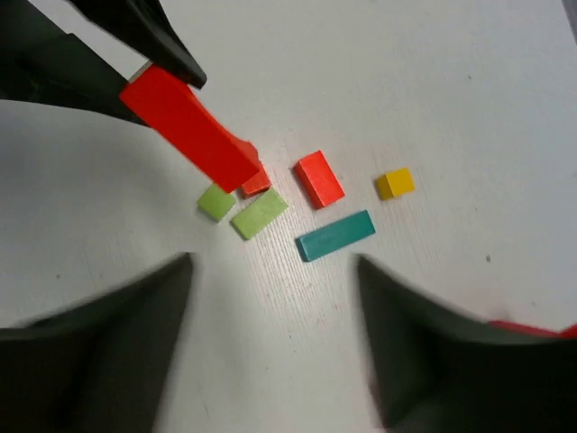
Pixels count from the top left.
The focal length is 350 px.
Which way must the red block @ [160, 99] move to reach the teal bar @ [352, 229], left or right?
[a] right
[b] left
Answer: [a] right
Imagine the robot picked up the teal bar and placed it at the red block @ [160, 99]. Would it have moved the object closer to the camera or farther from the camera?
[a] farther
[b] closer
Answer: [b] closer
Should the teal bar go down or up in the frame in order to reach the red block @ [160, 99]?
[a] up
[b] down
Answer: [a] up
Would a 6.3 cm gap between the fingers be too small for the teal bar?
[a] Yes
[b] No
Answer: [b] No
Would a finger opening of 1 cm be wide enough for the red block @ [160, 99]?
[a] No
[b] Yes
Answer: [a] No
